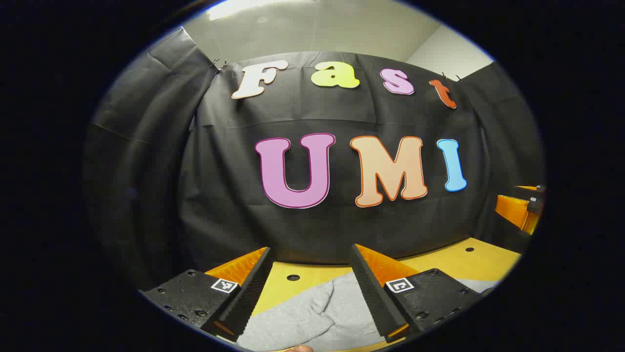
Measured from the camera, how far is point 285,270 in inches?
21.91

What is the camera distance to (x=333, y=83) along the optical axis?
60.1 centimetres

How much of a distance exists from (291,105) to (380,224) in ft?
2.193

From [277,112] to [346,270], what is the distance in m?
0.806

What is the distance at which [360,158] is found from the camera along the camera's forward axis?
567mm

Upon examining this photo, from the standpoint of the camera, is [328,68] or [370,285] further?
[328,68]

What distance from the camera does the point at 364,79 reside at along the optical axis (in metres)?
0.602

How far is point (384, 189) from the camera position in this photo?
1.838ft

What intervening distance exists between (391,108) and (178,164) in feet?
3.263

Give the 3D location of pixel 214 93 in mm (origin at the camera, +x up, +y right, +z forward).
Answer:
(509, -519, 587)

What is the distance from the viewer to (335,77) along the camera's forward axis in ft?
1.976

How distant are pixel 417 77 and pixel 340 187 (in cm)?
89.5

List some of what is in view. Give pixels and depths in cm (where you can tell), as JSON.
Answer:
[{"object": "wooden table", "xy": [440, 261]}, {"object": "light grey garment", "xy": [313, 316]}, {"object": "black cloth wall", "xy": [313, 195], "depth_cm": 57.1}]

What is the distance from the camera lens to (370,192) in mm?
561

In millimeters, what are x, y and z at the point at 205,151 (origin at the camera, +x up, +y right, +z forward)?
(134, -471, 562)

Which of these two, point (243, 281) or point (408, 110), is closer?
point (243, 281)

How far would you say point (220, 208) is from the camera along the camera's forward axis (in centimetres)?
57.2
